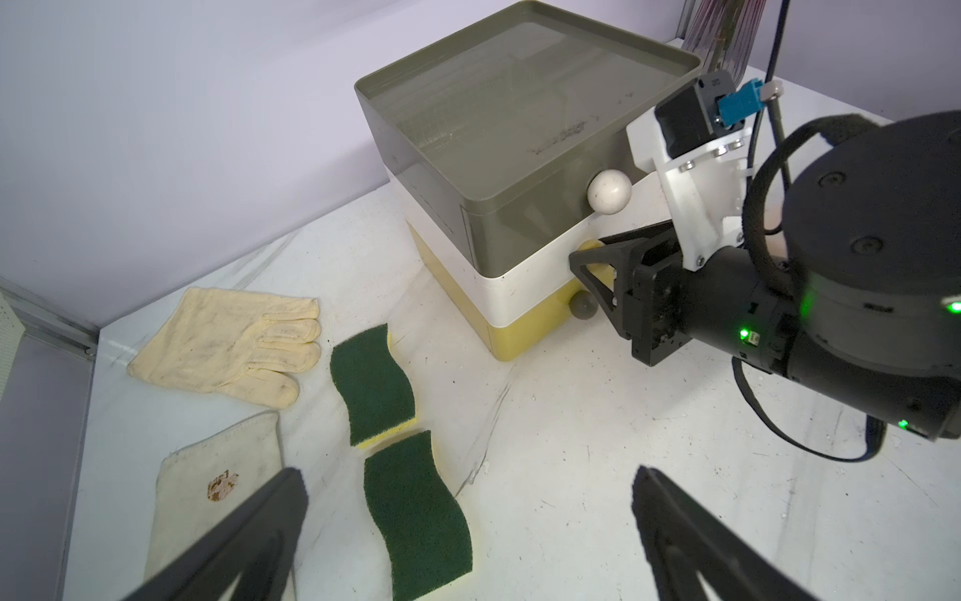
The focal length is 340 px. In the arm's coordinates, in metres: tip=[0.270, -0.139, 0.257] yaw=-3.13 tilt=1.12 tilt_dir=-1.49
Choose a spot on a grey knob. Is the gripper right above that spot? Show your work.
Grey knob: at (583, 307)
Going straight down, the gripper lands at: (516, 540)
Offset right in the picture ≈ 0.087 m
Offset up in the picture ≈ 0.181 m
Picture right, in the arm's axes = (cos(yaw), sin(yaw)) = (cos(-3.13), sin(-3.13)) = (-1.000, -0.012)
Picture up, in the arm's axes = (-sin(yaw), cos(yaw)) = (0.012, -1.000)
Move = offset right * picture right + offset up * picture up = 0.087 * (-1.000, -0.012) + 0.181 * (0.012, -1.000) = (-0.085, -0.182) m
Goal = tip + move = (0.270, -0.139) + (-0.085, -0.182) = (0.185, -0.321) m
Distance to move = sqrt((-0.085)^2 + (-0.182)^2) = 0.201 m
Lined up (within 0.02 m)? 0.201 >= 0.02, so no
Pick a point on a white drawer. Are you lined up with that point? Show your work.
White drawer: at (519, 291)
Going straight down, the gripper lands at: (516, 540)
Offset right in the picture ≈ 0.022 m
Offset up in the picture ≈ 0.156 m
Picture right, in the arm's axes = (cos(yaw), sin(yaw)) = (cos(-3.13), sin(-3.13)) = (-1.000, -0.012)
Picture up, in the arm's axes = (-sin(yaw), cos(yaw)) = (0.012, -1.000)
Move = offset right * picture right + offset up * picture up = 0.022 * (-1.000, -0.012) + 0.156 * (0.012, -1.000) = (-0.020, -0.156) m
Goal = tip + move = (0.270, -0.139) + (-0.020, -0.156) = (0.250, -0.295) m
Distance to move = sqrt((-0.020)^2 + (-0.156)^2) = 0.157 m
Lined up (within 0.02 m)? 0.157 >= 0.02, so no
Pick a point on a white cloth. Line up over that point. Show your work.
White cloth: at (218, 500)
Going straight down, the gripper lands at: (516, 540)
Offset right in the picture ≈ -0.291 m
Offset up in the picture ≈ 0.034 m
Picture right, in the arm's axes = (cos(yaw), sin(yaw)) = (cos(-3.13), sin(-3.13)) = (-1.000, -0.012)
Picture up, in the arm's axes = (-sin(yaw), cos(yaw)) = (0.012, -1.000)
Move = offset right * picture right + offset up * picture up = -0.291 * (-1.000, -0.012) + 0.034 * (0.012, -1.000) = (0.291, -0.031) m
Goal = tip + move = (0.270, -0.139) + (0.291, -0.031) = (0.561, -0.170) m
Distance to move = sqrt(0.291^2 + (-0.031)^2) = 0.293 m
Lined up before moving (within 0.02 m)? 0.293 >= 0.02, so no
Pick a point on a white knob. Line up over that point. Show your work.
White knob: at (609, 191)
Going straight down, the gripper lands at: (516, 540)
Offset right in the picture ≈ 0.090 m
Offset up in the picture ≈ 0.180 m
Picture right, in the arm's axes = (cos(yaw), sin(yaw)) = (cos(-3.13), sin(-3.13)) = (-1.000, -0.012)
Picture up, in the arm's axes = (-sin(yaw), cos(yaw)) = (0.012, -1.000)
Move = offset right * picture right + offset up * picture up = 0.090 * (-1.000, -0.012) + 0.180 * (0.012, -1.000) = (-0.088, -0.181) m
Goal = tip + move = (0.270, -0.139) + (-0.088, -0.181) = (0.182, -0.320) m
Distance to move = sqrt((-0.088)^2 + (-0.181)^2) = 0.201 m
Lined up before moving (within 0.02 m)? 0.201 >= 0.02, so no
